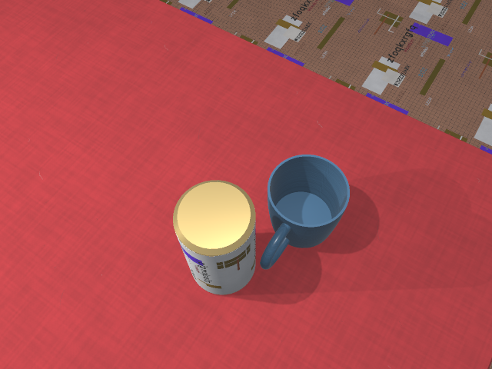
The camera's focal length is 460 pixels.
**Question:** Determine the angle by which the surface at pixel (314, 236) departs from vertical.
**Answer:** Approximately 4°.

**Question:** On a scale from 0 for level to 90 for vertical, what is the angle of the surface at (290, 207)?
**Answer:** Approximately 0°.

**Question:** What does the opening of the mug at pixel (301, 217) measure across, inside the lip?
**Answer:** Approximately 7.3 cm.

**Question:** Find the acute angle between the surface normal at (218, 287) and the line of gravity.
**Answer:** Approximately 90°.

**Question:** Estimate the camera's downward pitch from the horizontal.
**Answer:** Approximately 62°.

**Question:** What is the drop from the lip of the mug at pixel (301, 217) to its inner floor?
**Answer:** Approximately 6.6 cm.

